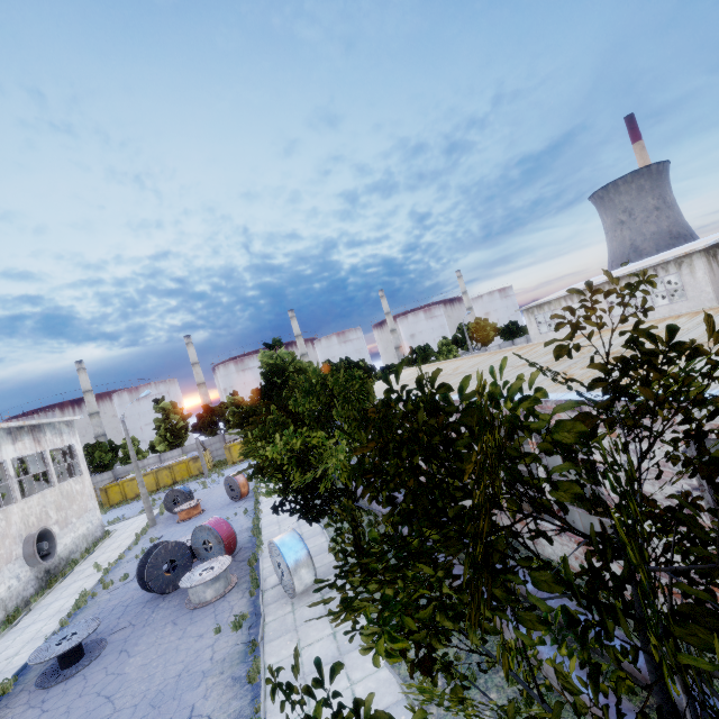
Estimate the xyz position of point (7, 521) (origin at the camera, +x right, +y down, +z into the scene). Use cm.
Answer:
(-1946, 897, 1986)

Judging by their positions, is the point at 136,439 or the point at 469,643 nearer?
the point at 469,643

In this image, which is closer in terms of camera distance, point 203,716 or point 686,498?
point 686,498

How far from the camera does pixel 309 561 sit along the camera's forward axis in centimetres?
1244

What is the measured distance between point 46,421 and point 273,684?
3170 cm

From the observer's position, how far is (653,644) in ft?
4.21

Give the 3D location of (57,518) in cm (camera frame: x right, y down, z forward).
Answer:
(-2031, 1070, 2420)

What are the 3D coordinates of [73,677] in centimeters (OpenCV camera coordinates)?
(-951, 1060, 1196)

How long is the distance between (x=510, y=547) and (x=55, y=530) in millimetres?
31309

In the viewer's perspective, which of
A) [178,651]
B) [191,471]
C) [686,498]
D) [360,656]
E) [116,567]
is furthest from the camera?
[191,471]

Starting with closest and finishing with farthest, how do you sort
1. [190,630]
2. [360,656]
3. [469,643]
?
[469,643] → [360,656] → [190,630]

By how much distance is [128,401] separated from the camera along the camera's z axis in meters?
75.9

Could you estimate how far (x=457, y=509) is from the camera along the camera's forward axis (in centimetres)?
276

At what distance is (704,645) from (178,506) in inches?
1334

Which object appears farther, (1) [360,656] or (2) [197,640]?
(2) [197,640]

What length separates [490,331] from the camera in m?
68.5

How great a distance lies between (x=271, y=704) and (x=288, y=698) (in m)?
9.10

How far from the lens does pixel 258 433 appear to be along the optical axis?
11117 mm

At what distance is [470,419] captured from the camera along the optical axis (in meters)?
2.31

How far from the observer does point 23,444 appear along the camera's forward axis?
75.4 ft

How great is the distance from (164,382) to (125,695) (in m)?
78.5

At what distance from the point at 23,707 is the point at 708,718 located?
693 inches

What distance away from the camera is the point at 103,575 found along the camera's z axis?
20.4 meters
